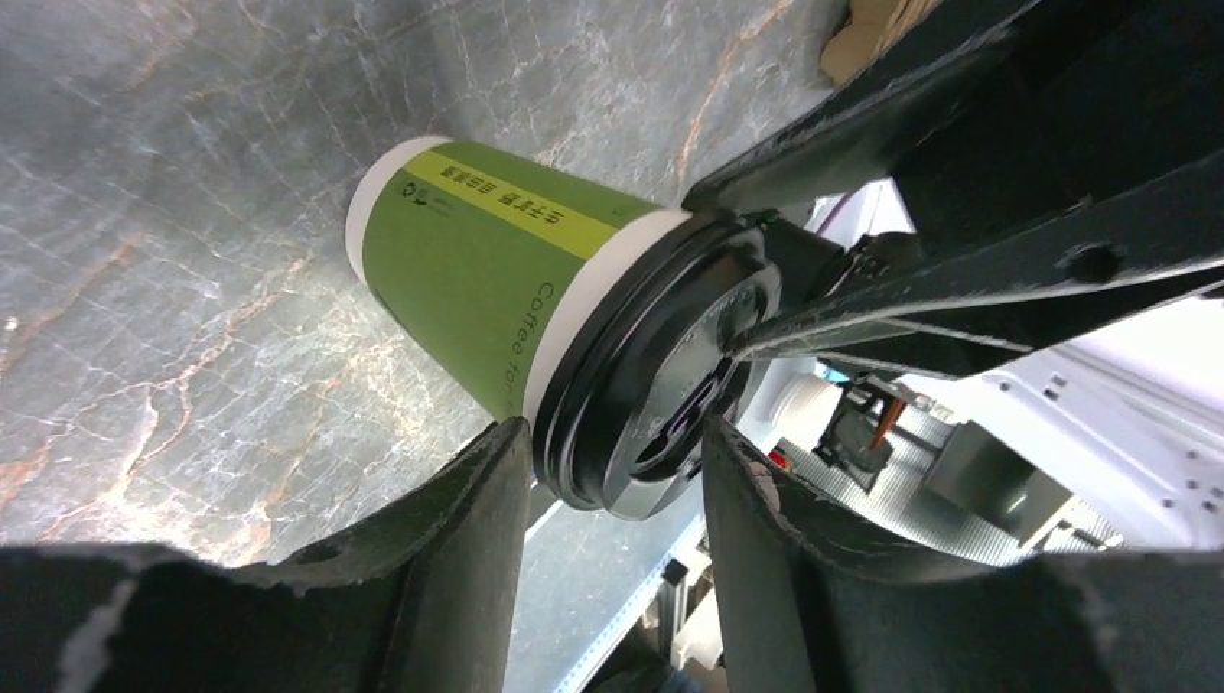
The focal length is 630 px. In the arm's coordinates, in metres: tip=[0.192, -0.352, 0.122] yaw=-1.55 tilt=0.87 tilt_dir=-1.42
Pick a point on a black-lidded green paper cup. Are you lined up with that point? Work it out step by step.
Black-lidded green paper cup: pixel (475, 275)
Spot straight below the gripper: (613, 426)
Gap right in the picture ≈ 0.002 m
Gap up in the picture ≈ 0.021 m
Picture right, in the arm's axes = (cos(yaw), sin(yaw)) = (cos(-1.55), sin(-1.55)) = (0.021, -1.000)
Picture up, in the arm's axes = (-sin(yaw), cos(yaw)) = (1.000, 0.021)
Move = gap right × picture right + gap up × picture up = 0.002 × (0.021, -1.000) + 0.021 × (1.000, 0.021) = (0.021, -0.002) m
New position = tip + move = (0.192, -0.352) + (0.021, -0.002) = (0.213, -0.354) m
Distance to move = √(0.021² + (-0.002)²) = 0.021 m
Lined up (within 0.02 m)? 0.021 ≥ 0.02, so no
